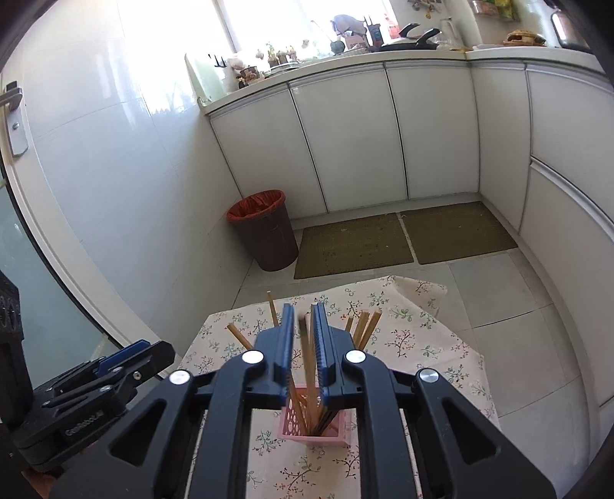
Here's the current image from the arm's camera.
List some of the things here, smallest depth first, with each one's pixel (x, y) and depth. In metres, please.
- pink plastic basket: [292, 428], 0.239 m
- white kitchen cabinet: [434, 101], 0.716 m
- white kitchen cabinet: [348, 119], 0.848 m
- brown trash can: [261, 220], 0.887 m
- brown floor mat: [438, 234], 0.911 m
- white kitchen cabinet: [261, 138], 0.945 m
- brown floor mat: [379, 241], 1.000 m

